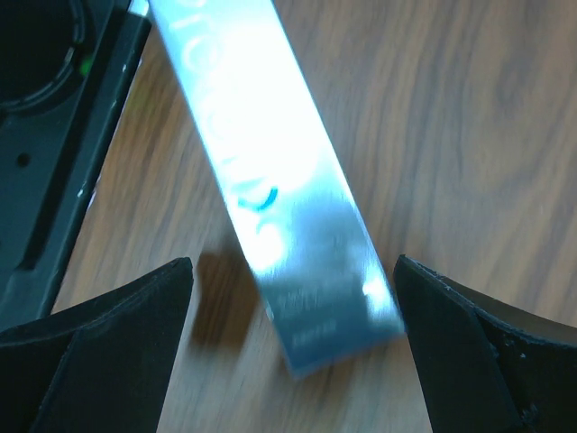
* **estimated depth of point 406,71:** 163 millimetres
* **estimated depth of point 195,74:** 129 millimetres
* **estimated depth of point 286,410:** 158 millimetres
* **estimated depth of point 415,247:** 159 millimetres
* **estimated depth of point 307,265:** 124 millimetres
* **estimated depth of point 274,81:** 128 millimetres
